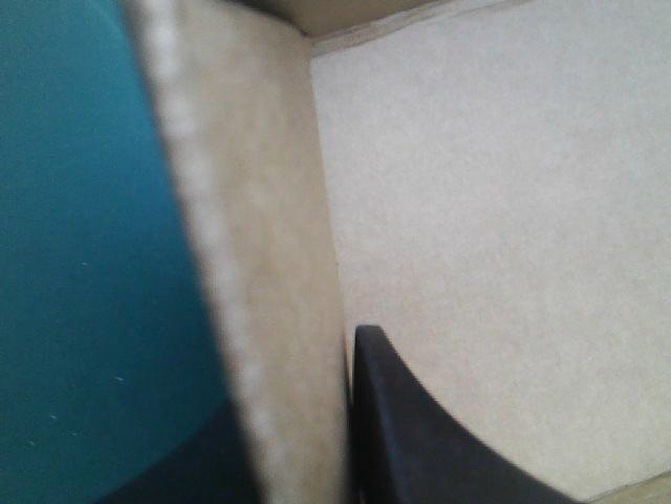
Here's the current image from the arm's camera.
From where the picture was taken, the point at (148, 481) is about 62 mm away.
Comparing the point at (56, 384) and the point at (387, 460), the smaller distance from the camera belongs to the point at (387, 460).
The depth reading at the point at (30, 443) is 207 mm.
